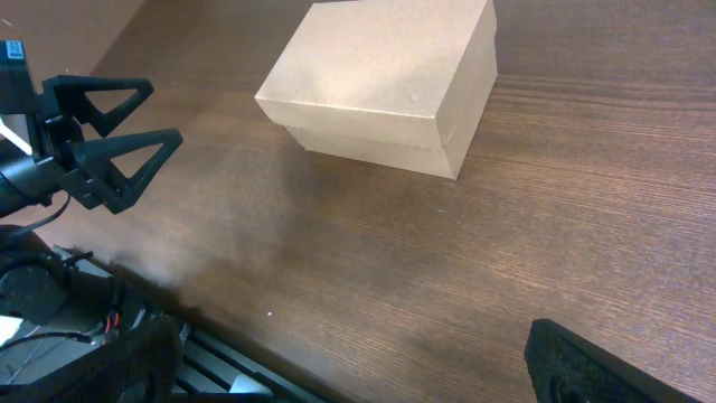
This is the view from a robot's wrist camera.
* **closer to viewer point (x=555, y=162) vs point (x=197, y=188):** point (x=555, y=162)
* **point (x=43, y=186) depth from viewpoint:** 12.0 in
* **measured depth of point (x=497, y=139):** 14.0 in
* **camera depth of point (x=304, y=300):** 14.2 in
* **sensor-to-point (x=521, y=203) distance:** 12.5 in
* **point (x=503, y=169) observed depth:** 13.3 in
